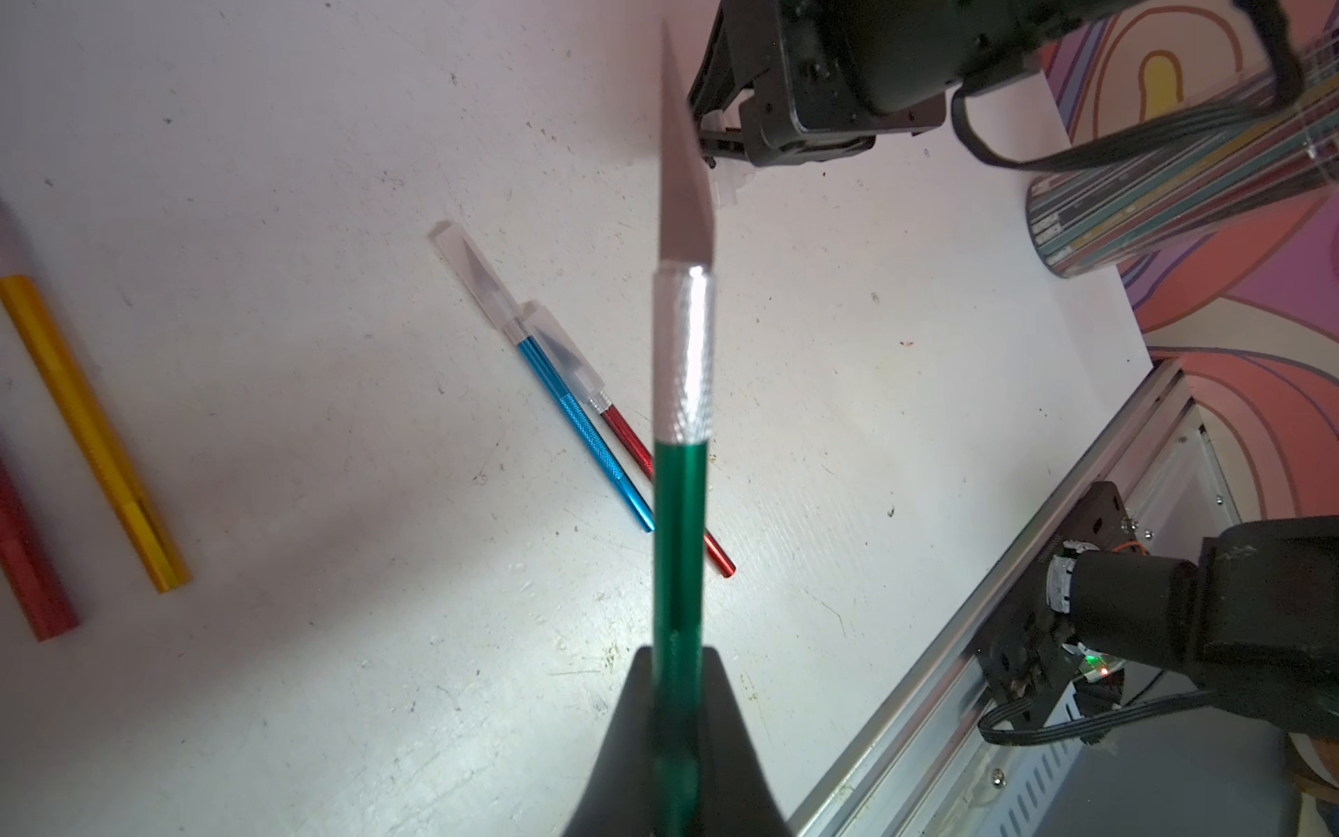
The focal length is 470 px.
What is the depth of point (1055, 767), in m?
0.300
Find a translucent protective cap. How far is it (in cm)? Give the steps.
Location: (574, 367)
Endpoints: (526, 307), (605, 409)
Apparent size = sqrt((605 - 526)^2 + (409 - 307)^2) = 129 px
True size ≈ 5.2 cm
Distance = focal length * true size / apparent size = 470 * 5.2 / 129 = 18.9 cm
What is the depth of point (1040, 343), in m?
0.357
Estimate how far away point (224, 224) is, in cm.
15.6
